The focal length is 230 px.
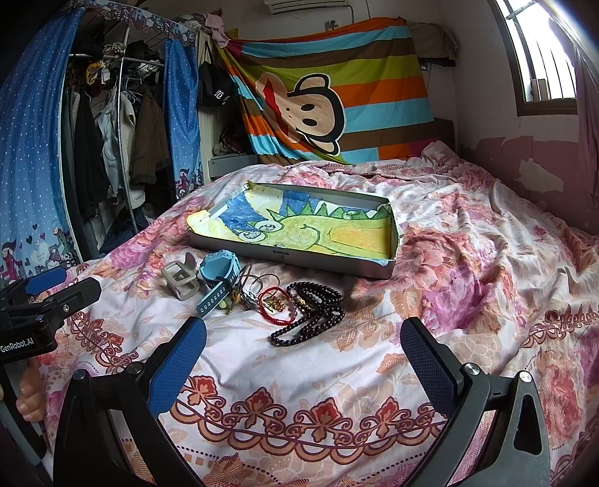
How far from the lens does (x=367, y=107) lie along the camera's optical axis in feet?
4.635

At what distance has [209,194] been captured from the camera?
2.039 feet

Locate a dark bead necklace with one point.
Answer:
(315,311)

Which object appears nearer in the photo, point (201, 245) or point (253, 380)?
point (253, 380)

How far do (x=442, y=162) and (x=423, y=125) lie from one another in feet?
1.258

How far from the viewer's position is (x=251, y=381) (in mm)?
147

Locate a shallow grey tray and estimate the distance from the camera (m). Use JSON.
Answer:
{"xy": [311, 262], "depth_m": 0.322}

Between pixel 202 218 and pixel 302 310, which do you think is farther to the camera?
pixel 202 218

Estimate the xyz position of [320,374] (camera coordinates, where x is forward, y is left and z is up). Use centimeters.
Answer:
(15.7, -1.5, -9.2)

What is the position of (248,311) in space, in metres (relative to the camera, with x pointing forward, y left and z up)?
(0.249, 0.059, -0.066)

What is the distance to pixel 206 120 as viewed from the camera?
131.3 cm

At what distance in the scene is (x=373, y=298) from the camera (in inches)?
9.49

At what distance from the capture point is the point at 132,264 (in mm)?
331

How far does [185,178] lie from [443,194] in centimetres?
127.3

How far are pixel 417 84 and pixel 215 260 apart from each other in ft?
6.240

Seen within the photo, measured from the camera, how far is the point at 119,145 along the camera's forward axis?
0.731 m

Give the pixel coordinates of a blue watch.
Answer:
(219, 272)

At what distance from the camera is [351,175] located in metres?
1.155

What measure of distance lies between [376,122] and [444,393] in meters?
1.798

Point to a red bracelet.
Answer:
[275, 304]

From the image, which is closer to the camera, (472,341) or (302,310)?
(472,341)
